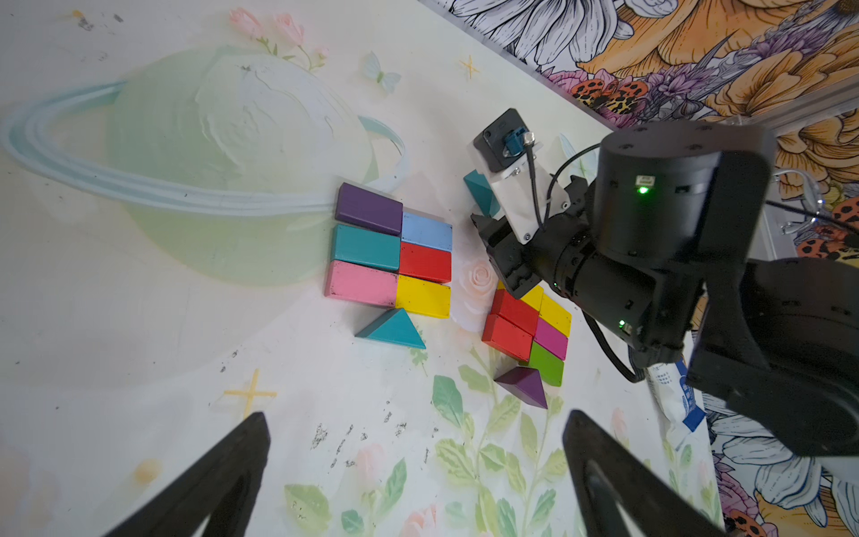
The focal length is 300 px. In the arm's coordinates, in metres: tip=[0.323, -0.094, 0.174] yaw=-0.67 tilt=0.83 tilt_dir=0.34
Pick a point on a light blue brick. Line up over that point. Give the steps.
Light blue brick: pixel (427, 232)
Where the gripper would land: (312, 369)
Gap right in the picture ≈ 0.100 m
Gap up in the picture ≈ 0.119 m
Picture right, in the arm's axes = (cos(yaw), sin(yaw)) = (cos(-0.67), sin(-0.67)) = (0.784, -0.621)
Picture up, in the arm's axes = (-sin(yaw), cos(yaw)) = (0.621, 0.784)
Move = gap right × picture right + gap up × picture up = 0.100 × (0.784, -0.621) + 0.119 × (0.621, 0.784) = (0.152, 0.031) m
Goal = tip + move = (0.323, -0.094) + (0.152, 0.031) = (0.475, -0.063) m
Distance to move = √(0.152² + 0.031²) = 0.155 m
Lined up already (within 0.02 m)? 0.155 ≥ 0.02, so no
